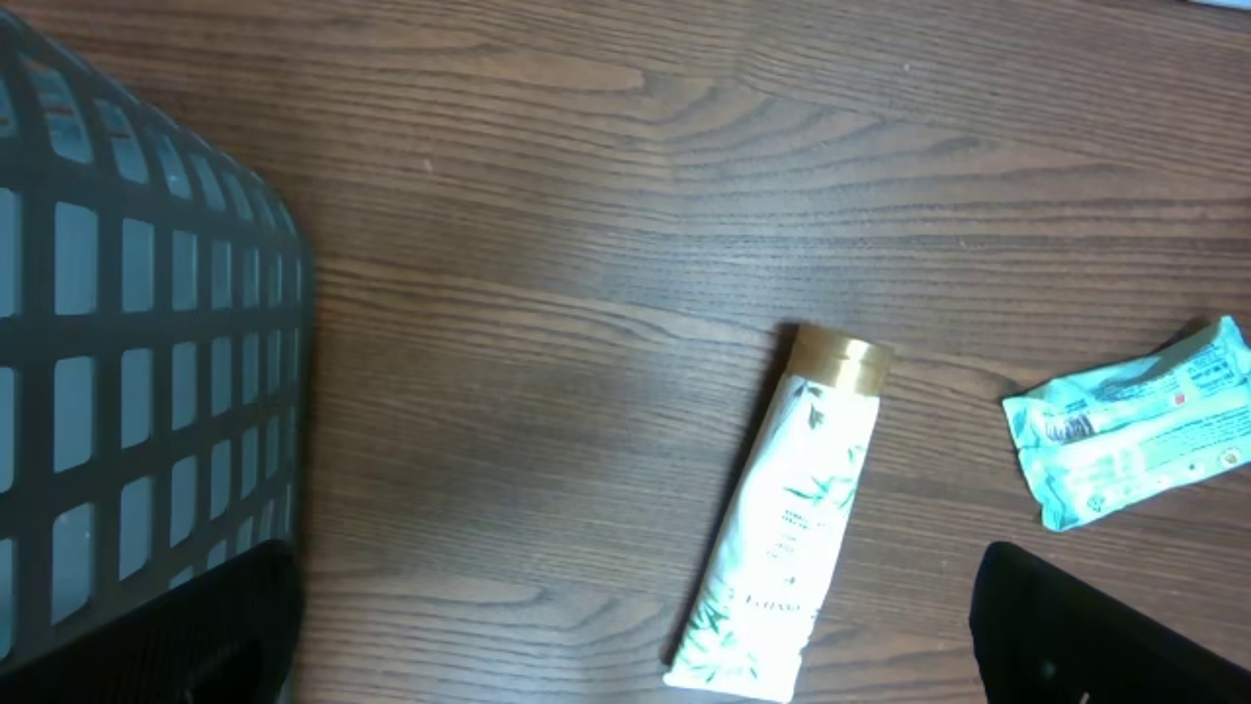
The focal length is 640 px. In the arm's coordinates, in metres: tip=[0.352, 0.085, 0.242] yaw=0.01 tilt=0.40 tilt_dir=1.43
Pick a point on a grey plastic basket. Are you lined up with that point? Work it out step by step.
Grey plastic basket: pixel (159, 261)
Where the gripper would land: (596, 390)
Gap right in the picture ≈ -0.126 m
Gap up in the picture ≈ 0.054 m
Picture right, in the arm's axes = (cos(yaw), sin(yaw)) = (cos(0.01), sin(0.01)) = (1.000, 0.010)
Picture up, in the arm's axes = (-sin(yaw), cos(yaw)) = (-0.010, 1.000)
Move = gap right * picture right + gap up * picture up = -0.126 * (1.000, 0.010) + 0.054 * (-0.010, 1.000) = (-0.127, 0.053) m
Target = tip + move = (0.352, 0.085) + (-0.127, 0.053) = (0.225, 0.138) m
Length of the move = sqrt((-0.127)^2 + 0.053^2) = 0.138 m
Lined up (within 0.02 m)? 0.138 >= 0.02, so no
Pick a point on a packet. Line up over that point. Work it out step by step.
Packet: pixel (1130, 429)
Where the gripper would land: (596, 390)
Gap right in the picture ≈ 0.303 m
Gap up in the picture ≈ -0.020 m
Picture right, in the arm's axes = (cos(yaw), sin(yaw)) = (cos(0.01), sin(0.01)) = (1.000, 0.010)
Picture up, in the arm's axes = (-sin(yaw), cos(yaw)) = (-0.010, 1.000)
Move = gap right * picture right + gap up * picture up = 0.303 * (1.000, 0.010) + (-0.020) * (-0.010, 1.000) = (0.303, -0.017) m
Target = tip + move = (0.352, 0.085) + (0.303, -0.017) = (0.655, 0.068) m
Length of the move = sqrt(0.303^2 + (-0.017)^2) = 0.303 m
Lined up before the move (within 0.02 m)? 0.303 >= 0.02, so no
